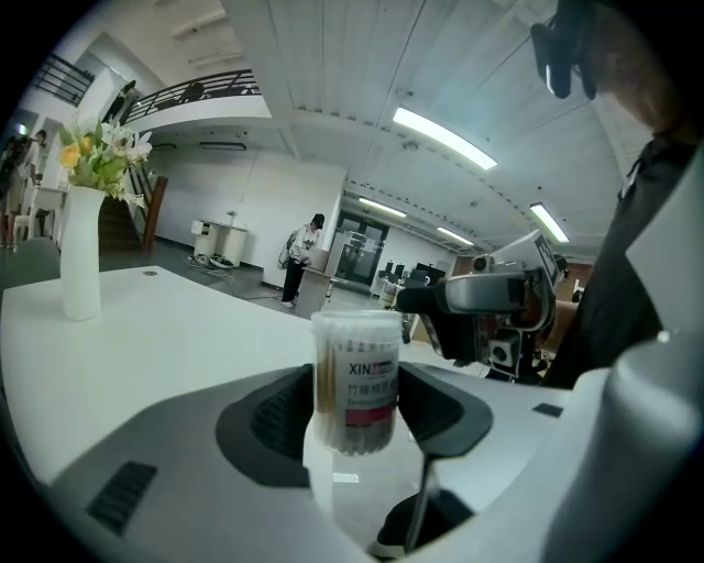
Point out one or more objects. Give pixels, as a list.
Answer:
- lid (354, 322)

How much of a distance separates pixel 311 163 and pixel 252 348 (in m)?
3.758

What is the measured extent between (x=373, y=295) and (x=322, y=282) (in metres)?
3.254

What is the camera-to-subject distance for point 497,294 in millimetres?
93

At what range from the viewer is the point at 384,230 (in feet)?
17.055

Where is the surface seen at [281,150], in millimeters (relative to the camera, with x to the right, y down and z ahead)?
(-1493, -2836, 2766)

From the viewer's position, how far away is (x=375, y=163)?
2659 mm

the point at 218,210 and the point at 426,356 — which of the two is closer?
the point at 426,356

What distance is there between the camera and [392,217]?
4.800 m

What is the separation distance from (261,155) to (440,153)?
3410 millimetres

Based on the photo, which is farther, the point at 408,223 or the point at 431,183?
the point at 408,223

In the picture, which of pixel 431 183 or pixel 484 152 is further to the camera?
pixel 431 183

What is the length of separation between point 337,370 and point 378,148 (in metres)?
3.138

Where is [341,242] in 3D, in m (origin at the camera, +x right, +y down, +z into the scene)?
(-0.153, -0.600, 2.280)

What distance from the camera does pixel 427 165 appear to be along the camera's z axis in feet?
7.373

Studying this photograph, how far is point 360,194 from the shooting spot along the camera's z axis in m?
3.840

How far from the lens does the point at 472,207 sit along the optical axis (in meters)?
2.891

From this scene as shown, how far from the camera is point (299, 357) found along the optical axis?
329mm
